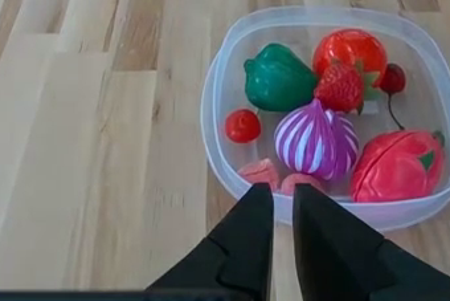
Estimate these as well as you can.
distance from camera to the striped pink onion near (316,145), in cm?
28.0cm
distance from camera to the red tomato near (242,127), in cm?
31.7cm
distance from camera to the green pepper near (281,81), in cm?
30.7cm
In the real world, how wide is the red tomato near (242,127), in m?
0.026m
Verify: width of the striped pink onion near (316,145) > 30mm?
Yes
